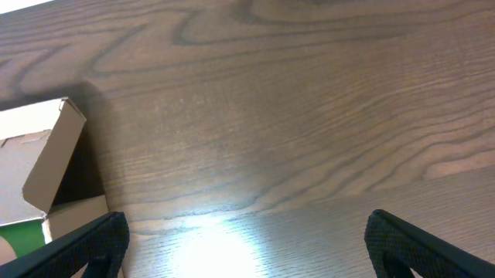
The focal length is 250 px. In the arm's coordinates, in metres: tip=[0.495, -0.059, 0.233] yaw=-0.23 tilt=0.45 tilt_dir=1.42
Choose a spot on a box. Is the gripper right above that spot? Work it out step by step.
Box: at (42, 126)
Spot straight below the gripper: (253, 167)
Error right in the image ≈ -0.268 m
Error up in the image ≈ 0.052 m
Image right, in the arm's axes = (cos(yaw), sin(yaw)) = (cos(-0.23), sin(-0.23)) = (0.974, -0.228)
Image up, in the arm's axes = (-sin(yaw), cos(yaw)) = (0.228, 0.974)
Move = error right · image right + error up · image up = -0.268 · (0.974, -0.228) + 0.052 · (0.228, 0.974) = (-0.249, 0.112) m
Goal = tip + move = (0.495, -0.059) + (-0.249, 0.112) = (0.246, 0.053) m
Distance to move = √((-0.249)² + 0.112²) = 0.273 m
Lined up (within 0.02 m)? 0.273 ≥ 0.02, so no
